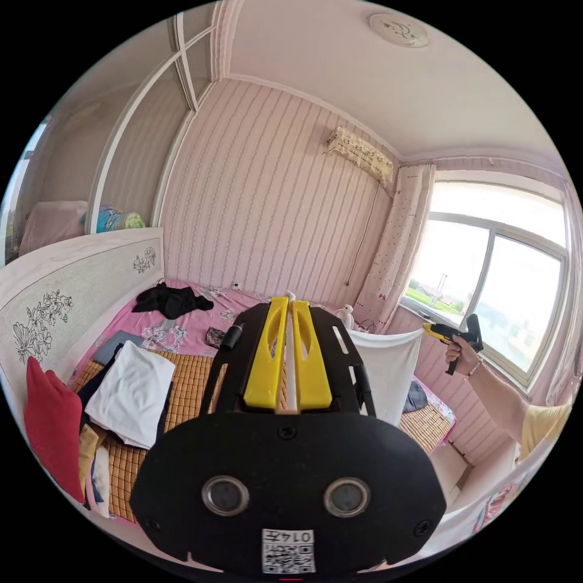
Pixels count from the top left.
The distance from the camera to the spot at pixel <211, 223> is six feet.
As the crow flies, the spot at pixel <432, 216> to the spot at pixel <382, 172> is three feet.
As far as I can tell, the spot at pixel <212, 153> is five feet from the camera.
Along the camera's viewing axis, the spot at pixel <218, 267> is seven feet out.
The z-distance from the camera to the spot at pixel <432, 216> is six feet.
Looking through the camera, the spot at pixel <331, 157> is about six feet away.
